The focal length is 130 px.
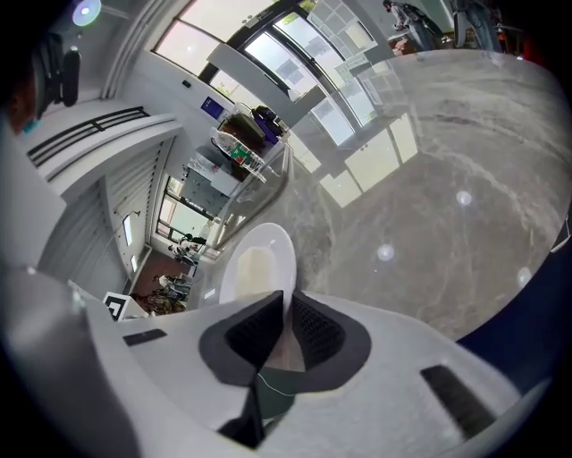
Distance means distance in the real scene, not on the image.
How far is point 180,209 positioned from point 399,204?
17.132 ft

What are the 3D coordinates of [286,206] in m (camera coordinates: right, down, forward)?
(-0.001, -0.028, 0.199)

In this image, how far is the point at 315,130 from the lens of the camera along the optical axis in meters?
0.28

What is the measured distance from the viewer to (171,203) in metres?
3.61

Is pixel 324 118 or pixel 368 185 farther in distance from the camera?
pixel 324 118

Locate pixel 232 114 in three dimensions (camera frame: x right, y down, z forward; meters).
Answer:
(-1.046, -2.138, 2.065)

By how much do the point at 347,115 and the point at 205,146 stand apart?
3456 mm

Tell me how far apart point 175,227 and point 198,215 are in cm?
143.0

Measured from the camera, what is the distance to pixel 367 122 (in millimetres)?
155

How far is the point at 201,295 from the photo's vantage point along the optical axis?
1.020 ft

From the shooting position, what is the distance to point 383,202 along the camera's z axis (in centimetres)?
9.2

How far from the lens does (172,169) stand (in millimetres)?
2800

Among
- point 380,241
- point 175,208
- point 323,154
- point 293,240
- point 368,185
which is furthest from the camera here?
point 175,208

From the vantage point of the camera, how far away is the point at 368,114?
0.16 meters

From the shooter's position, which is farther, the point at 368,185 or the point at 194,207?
the point at 194,207

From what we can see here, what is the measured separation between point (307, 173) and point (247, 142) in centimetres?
268.1

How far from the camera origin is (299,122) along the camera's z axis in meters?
0.46

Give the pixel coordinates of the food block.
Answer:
[253, 267]
